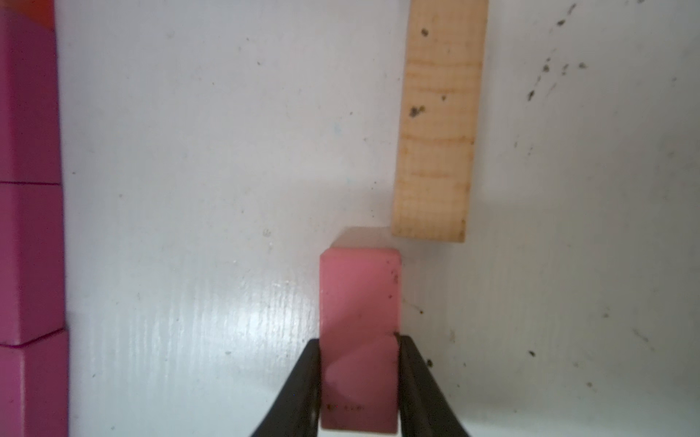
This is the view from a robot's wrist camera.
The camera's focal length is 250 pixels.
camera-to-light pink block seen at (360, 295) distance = 84mm
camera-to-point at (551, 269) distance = 99mm
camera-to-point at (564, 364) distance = 101mm
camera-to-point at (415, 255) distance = 103mm
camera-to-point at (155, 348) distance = 109mm
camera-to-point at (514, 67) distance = 98mm
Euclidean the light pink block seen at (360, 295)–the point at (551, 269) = 80mm
